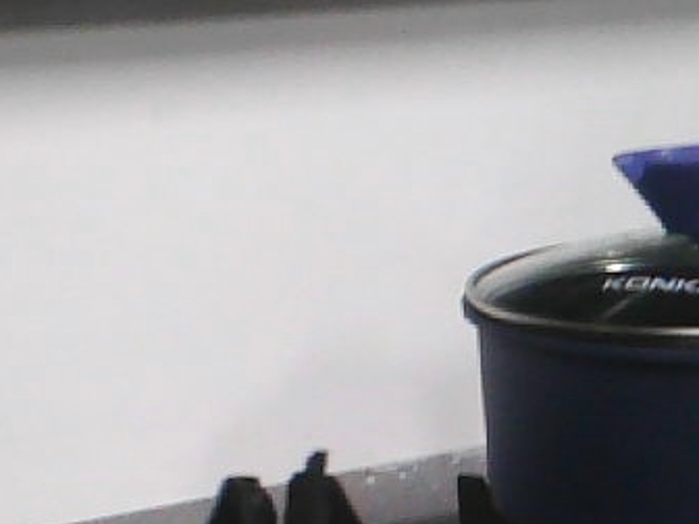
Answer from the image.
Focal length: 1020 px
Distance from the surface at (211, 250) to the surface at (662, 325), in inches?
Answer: 12.8 in
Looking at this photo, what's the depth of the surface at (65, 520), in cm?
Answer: 57.6 cm
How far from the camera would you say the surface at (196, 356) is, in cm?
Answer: 58.8 cm
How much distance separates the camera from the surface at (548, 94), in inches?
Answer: 25.1 in
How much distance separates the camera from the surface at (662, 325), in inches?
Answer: 12.0 in
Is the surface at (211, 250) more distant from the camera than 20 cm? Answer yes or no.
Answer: yes
